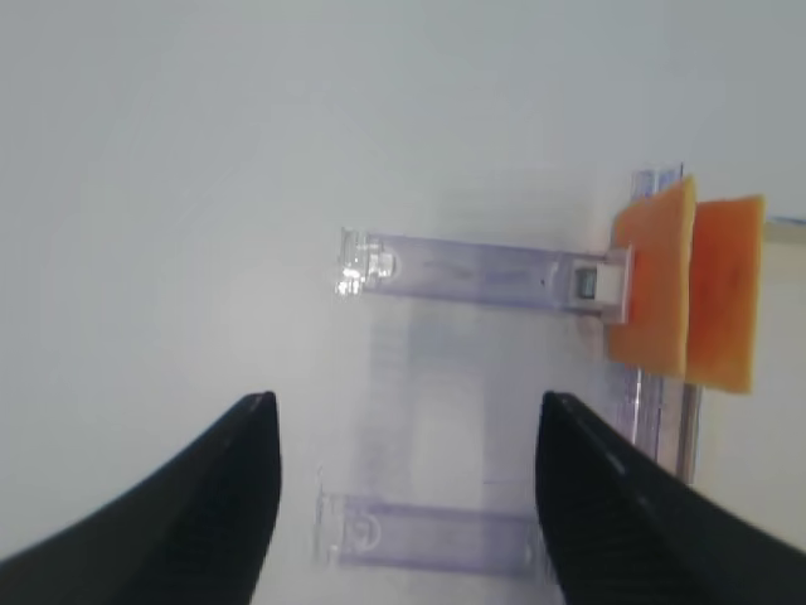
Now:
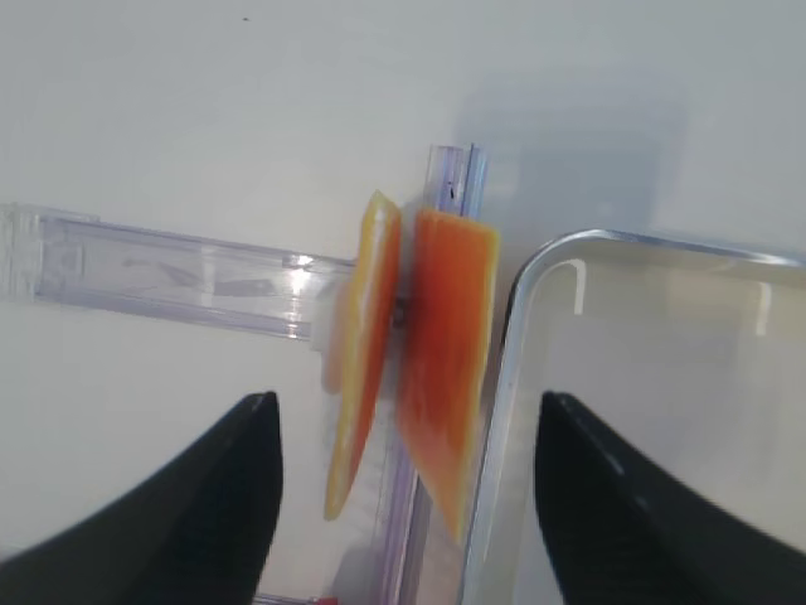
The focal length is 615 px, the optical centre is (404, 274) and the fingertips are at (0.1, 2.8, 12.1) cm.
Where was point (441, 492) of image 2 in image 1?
[724, 368]
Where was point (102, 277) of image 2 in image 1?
[409, 276]
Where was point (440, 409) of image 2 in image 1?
[711, 320]
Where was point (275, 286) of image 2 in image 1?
[531, 275]
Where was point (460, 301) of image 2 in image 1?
[731, 246]
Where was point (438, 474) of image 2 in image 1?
[715, 360]
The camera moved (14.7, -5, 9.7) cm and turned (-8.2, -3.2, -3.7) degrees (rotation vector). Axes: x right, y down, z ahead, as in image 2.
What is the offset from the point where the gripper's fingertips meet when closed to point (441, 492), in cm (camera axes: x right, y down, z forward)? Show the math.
Match in image 1: (724, 368)
Lens distortion: small
Without the rotation = (724, 368) rotated by (8.2, 3.2, 3.7) degrees = (760, 303)
Parallax in x = 760 - 441 = 319 px
Pixels from centre = 760 - 404 = 356 px
Depth = (focal length * move right - pixels from centre * move ahead) / parallax = (615 * 14.7 - 356 * 9.7) / 319 = (9040.5 - 3453.2) / 319 = 5587.3 / 319 = 17.5 cm
Right of the camera = (x - centre x) * depth / focal length = (441 - 404) * 17.5 / 615 = 1.1 cm
Down from the camera = (y - centre y) * depth / focal length = (492 - 274) * 17.5 / 615 = 6.2 cm
From the fingertips = (right, down, depth) - fingertips = (1.1, 6.2, 17.5) - (0.1, 2.8, 12.1) = (1.0, 3.4, 5.4) cm
Would closing now pinch that exact spot? no
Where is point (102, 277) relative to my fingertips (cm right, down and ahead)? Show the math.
Match in image 1: (409, 276)
Lens distortion: small
Without the rotation = (409, 276) rotated by (8.2, 3.2, 3.7) degrees = (446, 189)
Parallax in x = 446 - 102 = 344 px
Pixels from centre = 446 - 404 = 42 px
Depth = (focal length * move right - pixels from centre * move ahead) / parallax = (615 * 14.7 - 42 * 9.7) / 344 = (9040.5 - 407.4) / 344 = 8633.1 / 344 = 25.1 cm
Right of the camera = (x - centre x) * depth / focal length = (102 - 404) * 25.1 / 615 = -12.3 cm
Down from the camera = (y - centre y) * depth / focal length = (277 - 274) * 25.1 / 615 = 0.1 cm
From the fingertips = (right, down, depth) - fingertips = (-12.3, 0.1, 25.1) - (0.1, 2.8, 12.1) = (-12.4, -2.7, 13.0) cm
Would closing now pinch that exact spot? no
